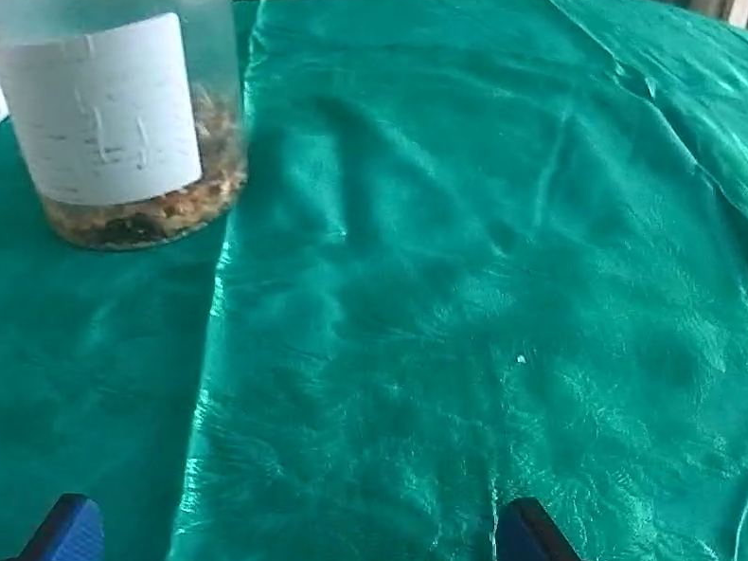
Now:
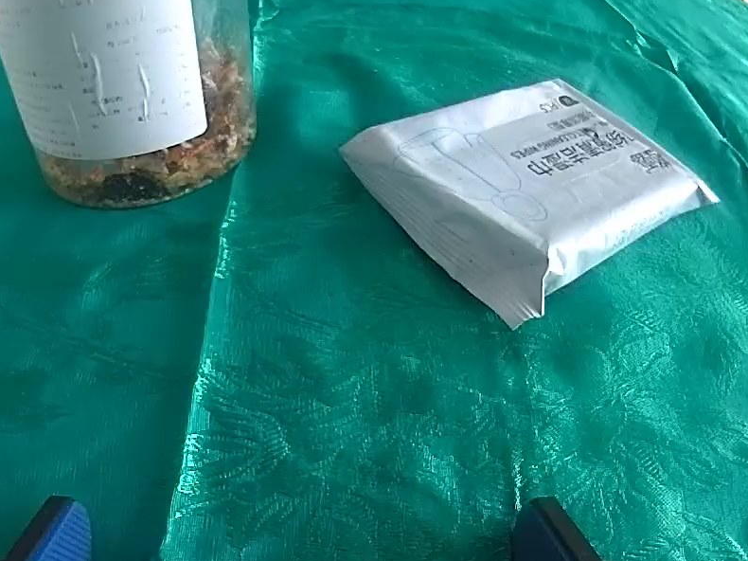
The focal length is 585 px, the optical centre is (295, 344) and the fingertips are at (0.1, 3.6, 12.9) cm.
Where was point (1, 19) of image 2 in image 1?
[7, 73]
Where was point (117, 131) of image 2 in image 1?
[118, 178]
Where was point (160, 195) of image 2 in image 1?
[159, 238]
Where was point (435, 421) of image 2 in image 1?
[415, 442]
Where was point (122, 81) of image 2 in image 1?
[122, 132]
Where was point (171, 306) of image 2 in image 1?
[170, 341]
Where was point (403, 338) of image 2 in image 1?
[386, 367]
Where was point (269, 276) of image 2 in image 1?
[260, 312]
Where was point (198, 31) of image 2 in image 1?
[191, 85]
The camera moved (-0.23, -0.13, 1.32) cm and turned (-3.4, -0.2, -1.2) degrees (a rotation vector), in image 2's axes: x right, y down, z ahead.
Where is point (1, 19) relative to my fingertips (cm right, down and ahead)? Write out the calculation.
In image 1: (7, 73)
Lens distortion: too large to triangulate
Depth ≈ 14.0 cm
Right of the camera ≈ -8.9 cm
Down from the camera ≈ -9.8 cm
Offset = (right, down, depth) − fingertips = (-8.9, -9.8, 14.0) − (0.1, 3.6, 12.9) = (-9.0, -13.4, 1.1) cm
Between the fingers? no
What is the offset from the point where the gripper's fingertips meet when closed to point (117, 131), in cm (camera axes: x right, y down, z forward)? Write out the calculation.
In image 1: (118, 178)
Lens distortion: too large to triangulate
Depth ≈ 16.9 cm
Right of the camera ≈ -5.6 cm
Down from the camera ≈ -6.7 cm
Offset = (right, down, depth) − fingertips = (-5.6, -6.7, 16.9) − (0.1, 3.6, 12.9) = (-5.7, -10.3, 4.0) cm
Between the fingers? no
